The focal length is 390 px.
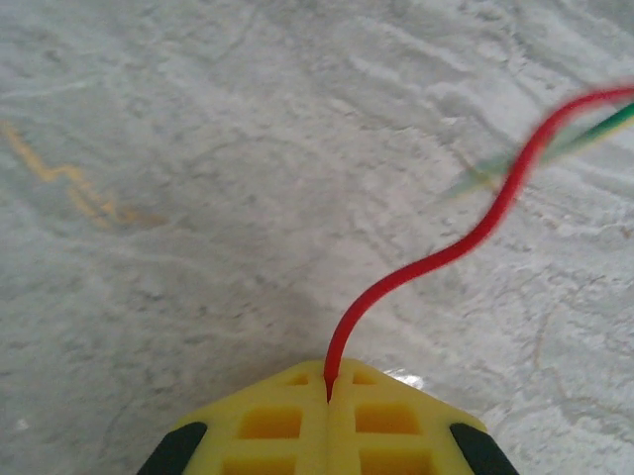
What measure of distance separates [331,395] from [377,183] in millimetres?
50

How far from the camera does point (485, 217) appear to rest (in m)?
0.106

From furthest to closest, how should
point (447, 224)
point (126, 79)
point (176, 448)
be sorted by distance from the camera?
point (447, 224)
point (126, 79)
point (176, 448)

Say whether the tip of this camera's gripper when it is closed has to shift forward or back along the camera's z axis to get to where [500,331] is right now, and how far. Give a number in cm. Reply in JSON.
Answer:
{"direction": "forward", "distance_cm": 1.8}

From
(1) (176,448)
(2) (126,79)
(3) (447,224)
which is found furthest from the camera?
(3) (447,224)

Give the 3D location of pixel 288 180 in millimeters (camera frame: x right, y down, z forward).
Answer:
(-8, -13, 89)

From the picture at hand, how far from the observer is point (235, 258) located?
0.087 metres

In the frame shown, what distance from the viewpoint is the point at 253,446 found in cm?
5.8

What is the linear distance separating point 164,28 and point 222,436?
0.078 meters

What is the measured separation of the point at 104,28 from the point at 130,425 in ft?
0.270

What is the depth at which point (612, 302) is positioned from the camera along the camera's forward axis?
0.123 meters

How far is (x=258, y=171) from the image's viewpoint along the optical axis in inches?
3.43

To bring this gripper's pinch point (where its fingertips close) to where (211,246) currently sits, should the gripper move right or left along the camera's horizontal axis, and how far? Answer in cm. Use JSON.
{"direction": "left", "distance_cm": 2.6}

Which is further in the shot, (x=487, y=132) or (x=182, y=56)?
(x=487, y=132)

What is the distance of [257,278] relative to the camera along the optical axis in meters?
0.089

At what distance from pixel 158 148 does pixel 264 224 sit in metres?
0.027

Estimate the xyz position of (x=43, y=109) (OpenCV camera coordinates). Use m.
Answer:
(-0.054, -0.025, 0.074)

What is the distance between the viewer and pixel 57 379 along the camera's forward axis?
0.078 meters

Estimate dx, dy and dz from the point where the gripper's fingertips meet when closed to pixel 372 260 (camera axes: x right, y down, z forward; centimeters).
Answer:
(1.1, -2.9, 0.4)

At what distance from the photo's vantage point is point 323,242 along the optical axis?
3.66 inches

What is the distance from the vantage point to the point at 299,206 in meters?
0.090

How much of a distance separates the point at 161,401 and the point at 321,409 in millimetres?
39

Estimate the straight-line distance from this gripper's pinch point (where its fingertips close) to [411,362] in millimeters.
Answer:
25

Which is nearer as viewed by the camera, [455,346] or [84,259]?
[84,259]

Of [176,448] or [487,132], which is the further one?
[487,132]

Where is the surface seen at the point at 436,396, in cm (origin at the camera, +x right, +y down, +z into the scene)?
(3.1, 4.3, 10.6)

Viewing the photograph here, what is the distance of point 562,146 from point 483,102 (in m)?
0.030
